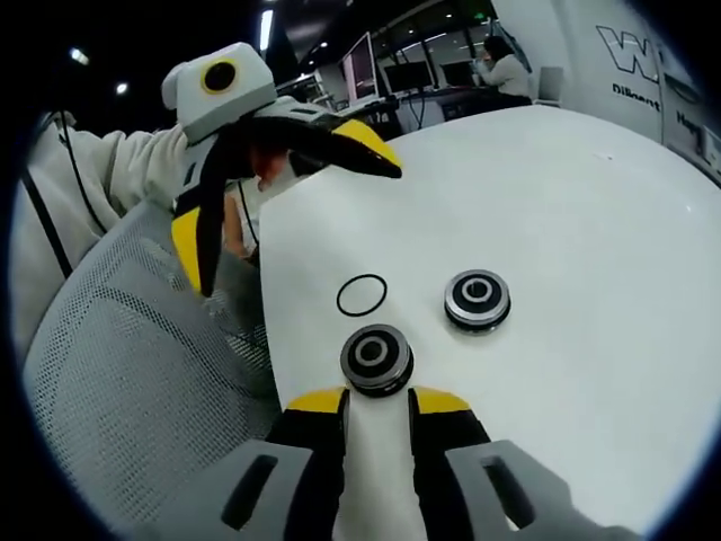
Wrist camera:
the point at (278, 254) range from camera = 29.5 centimeters
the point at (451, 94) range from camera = 147.7 centimeters
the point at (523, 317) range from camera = 13.0 centimeters
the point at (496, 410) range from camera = 9.9 centimeters
